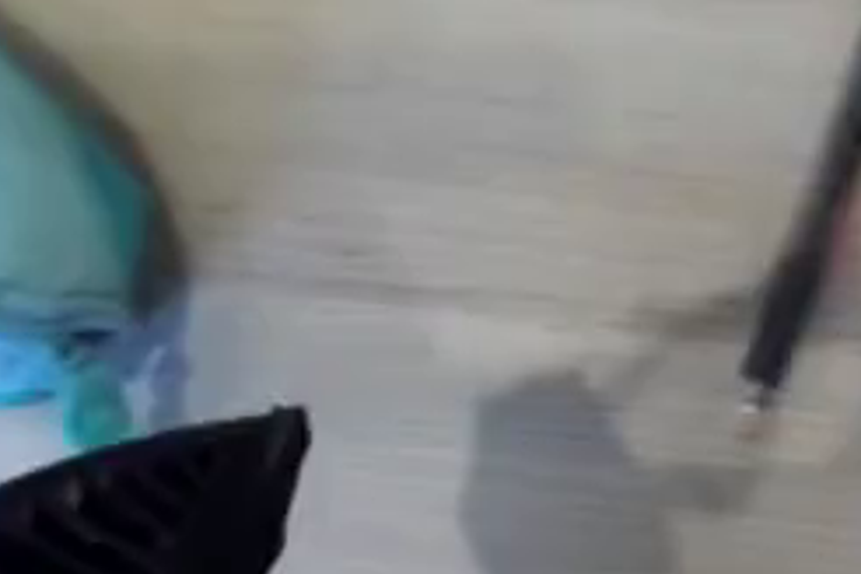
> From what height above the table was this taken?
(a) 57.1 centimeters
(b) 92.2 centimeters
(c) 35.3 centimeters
c
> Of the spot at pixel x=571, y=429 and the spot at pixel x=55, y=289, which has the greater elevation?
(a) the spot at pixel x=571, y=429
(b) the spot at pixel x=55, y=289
b
